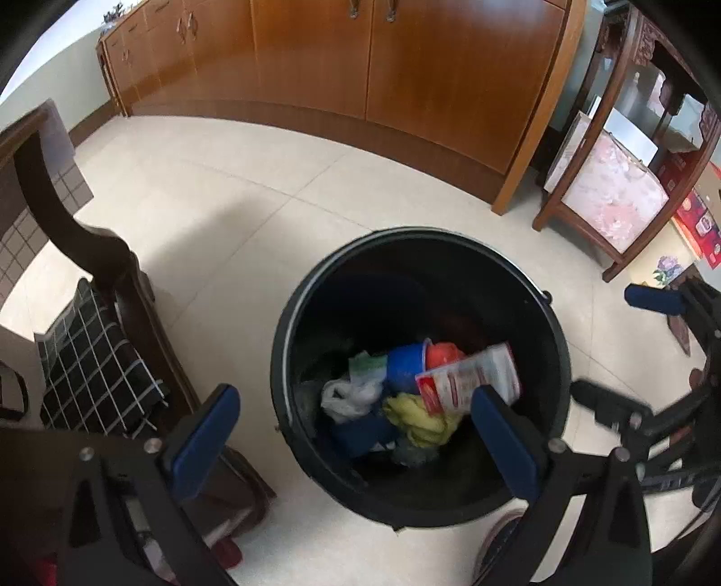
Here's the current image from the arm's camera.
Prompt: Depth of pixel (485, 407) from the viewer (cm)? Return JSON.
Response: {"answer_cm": 9.1}

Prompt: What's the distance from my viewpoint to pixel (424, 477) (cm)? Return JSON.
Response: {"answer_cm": 24.0}

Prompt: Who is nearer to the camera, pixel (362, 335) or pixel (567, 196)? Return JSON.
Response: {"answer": "pixel (362, 335)"}

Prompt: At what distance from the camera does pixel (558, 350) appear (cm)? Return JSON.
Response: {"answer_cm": 18.9}

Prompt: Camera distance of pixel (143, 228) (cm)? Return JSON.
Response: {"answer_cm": 56.2}

